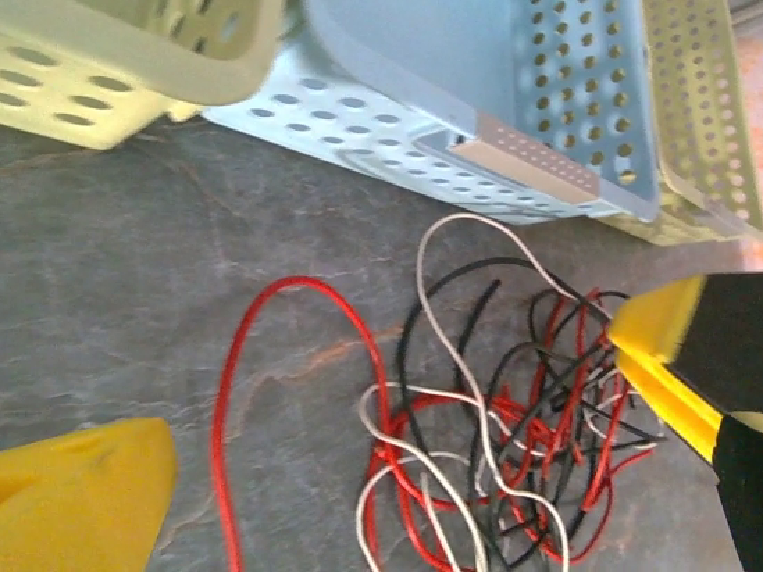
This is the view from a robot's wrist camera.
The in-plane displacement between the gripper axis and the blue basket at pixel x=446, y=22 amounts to 0.1 inches right and 1.9 inches up.
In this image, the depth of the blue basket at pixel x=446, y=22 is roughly 12.0 inches.
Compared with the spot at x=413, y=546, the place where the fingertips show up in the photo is higher.
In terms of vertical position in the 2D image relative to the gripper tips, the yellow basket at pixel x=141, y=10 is further up.
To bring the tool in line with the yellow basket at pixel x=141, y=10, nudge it left.
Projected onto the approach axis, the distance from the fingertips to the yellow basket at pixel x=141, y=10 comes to 4.8 inches.
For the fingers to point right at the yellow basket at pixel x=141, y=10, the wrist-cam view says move up.
